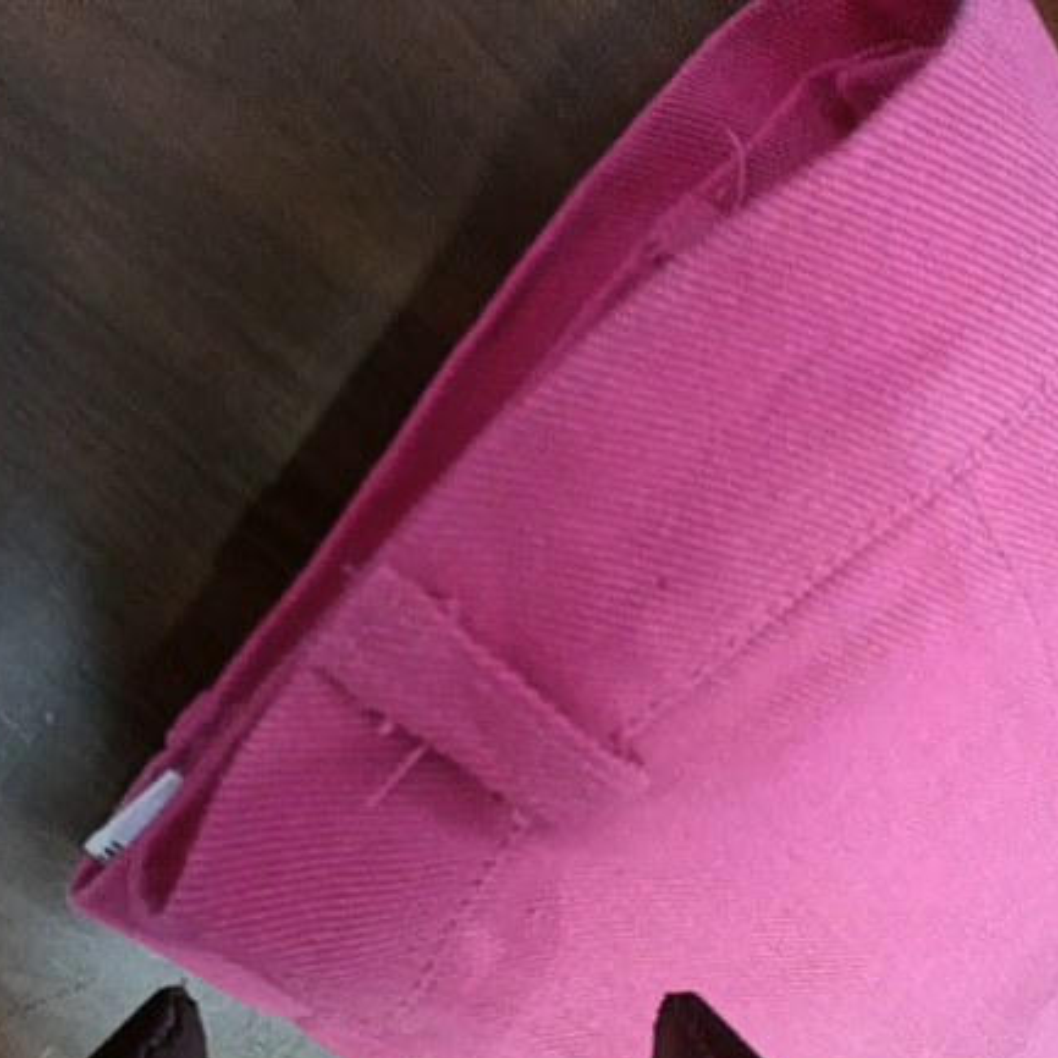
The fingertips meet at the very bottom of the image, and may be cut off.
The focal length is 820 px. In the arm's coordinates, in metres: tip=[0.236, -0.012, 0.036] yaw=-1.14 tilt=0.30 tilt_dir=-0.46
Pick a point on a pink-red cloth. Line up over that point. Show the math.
Pink-red cloth: pixel (726, 658)
Where the gripper would land: (412, 994)
Gap right in the image: about 0.034 m
Gap up in the image: about 0.048 m
Image right, in the arm's axes = (cos(yaw), sin(yaw)) = (cos(-1.14), sin(-1.14)) = (0.418, -0.909)
Image up, in the arm's axes = (-sin(yaw), cos(yaw)) = (0.909, 0.418)
Move = gap right * image right + gap up * image up = 0.034 * (0.418, -0.909) + 0.048 * (0.909, 0.418) = (0.058, -0.011) m
New position = tip + move = (0.236, -0.012) + (0.058, -0.011) = (0.294, -0.023) m
Length of the move = sqrt(0.058^2 + (-0.011)^2) = 0.059 m
Already lined up (within 0.02 m)? 0.059 >= 0.02, so no
